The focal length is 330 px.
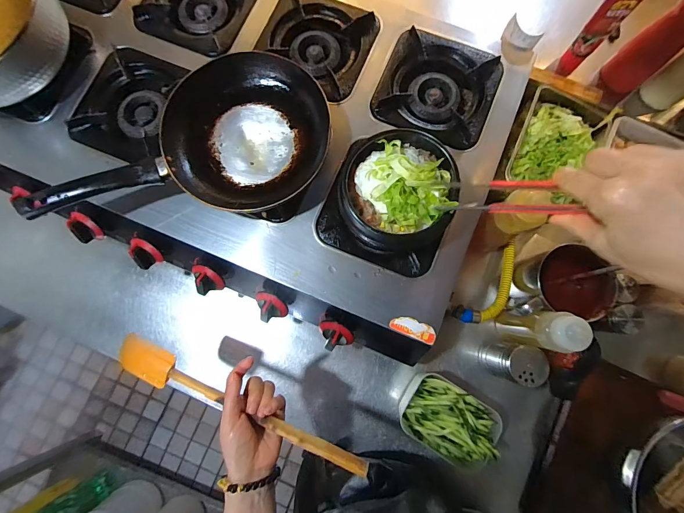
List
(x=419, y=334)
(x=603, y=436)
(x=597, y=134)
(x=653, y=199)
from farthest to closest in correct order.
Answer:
(x=597, y=134), (x=603, y=436), (x=419, y=334), (x=653, y=199)

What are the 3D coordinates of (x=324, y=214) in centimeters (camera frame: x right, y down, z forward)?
(-2.7, -6.4, 50.5)

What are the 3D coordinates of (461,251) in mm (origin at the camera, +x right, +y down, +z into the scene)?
(176, -7, 489)

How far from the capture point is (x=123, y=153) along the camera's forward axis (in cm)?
56.1

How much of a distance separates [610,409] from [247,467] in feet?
1.896

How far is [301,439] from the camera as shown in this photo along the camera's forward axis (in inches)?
15.05

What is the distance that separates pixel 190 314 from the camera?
616 mm

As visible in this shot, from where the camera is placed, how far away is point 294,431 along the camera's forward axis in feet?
1.271

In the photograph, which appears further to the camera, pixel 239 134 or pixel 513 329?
pixel 513 329

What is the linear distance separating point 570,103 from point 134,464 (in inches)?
69.08

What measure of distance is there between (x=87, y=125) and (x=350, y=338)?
53.9 cm

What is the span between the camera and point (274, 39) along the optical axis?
563 millimetres

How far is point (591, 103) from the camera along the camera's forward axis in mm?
610

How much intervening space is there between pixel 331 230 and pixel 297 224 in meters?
0.052

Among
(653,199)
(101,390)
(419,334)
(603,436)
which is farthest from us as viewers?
(101,390)

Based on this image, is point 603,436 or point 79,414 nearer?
point 603,436

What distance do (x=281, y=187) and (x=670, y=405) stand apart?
71.7 cm

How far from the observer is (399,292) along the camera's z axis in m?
0.494

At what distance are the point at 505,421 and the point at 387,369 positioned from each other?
22.6cm

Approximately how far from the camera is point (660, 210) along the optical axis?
19.2cm

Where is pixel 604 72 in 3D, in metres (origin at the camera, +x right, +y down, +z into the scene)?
(0.474, -0.333, 0.602)

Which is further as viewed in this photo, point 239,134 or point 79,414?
point 79,414

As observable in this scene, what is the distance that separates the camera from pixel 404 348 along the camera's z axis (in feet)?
1.737
